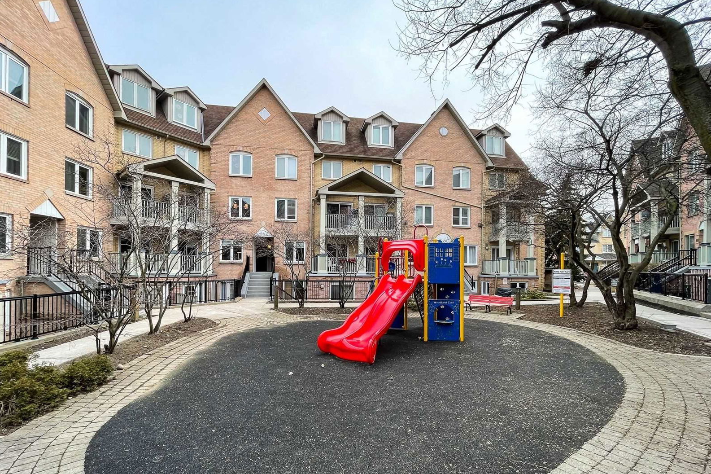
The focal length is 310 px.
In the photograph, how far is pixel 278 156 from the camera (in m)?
22.1

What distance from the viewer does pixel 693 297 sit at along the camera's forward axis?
13.5m

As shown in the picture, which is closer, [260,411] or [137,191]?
[260,411]

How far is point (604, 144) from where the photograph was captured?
9.17m

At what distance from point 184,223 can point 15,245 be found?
19.7 ft

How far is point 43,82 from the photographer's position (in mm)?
12935

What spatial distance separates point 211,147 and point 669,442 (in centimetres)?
2364

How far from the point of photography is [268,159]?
71.7ft

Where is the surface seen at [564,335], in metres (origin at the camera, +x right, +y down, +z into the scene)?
(5.82, 2.75, 8.74)

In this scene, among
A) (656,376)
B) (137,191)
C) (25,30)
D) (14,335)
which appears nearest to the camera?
(656,376)

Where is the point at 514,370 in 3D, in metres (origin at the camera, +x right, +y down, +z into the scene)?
(2.94, 2.47, 5.80)

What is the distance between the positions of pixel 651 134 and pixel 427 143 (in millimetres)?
17487

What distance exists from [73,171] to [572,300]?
23.3m

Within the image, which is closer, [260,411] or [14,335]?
[260,411]

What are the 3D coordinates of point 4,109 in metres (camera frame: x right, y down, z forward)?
(-12.95, -4.70, 11.48)

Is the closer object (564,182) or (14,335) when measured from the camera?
(14,335)

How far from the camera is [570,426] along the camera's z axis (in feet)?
12.5

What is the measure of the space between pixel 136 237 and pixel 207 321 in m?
4.00

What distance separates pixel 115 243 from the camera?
17812 mm

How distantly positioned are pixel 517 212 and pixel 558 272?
4.53m

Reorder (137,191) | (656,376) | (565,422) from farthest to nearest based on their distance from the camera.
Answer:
(137,191) > (656,376) > (565,422)

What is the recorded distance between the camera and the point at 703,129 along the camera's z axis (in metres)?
3.43

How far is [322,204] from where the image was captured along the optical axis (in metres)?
21.2
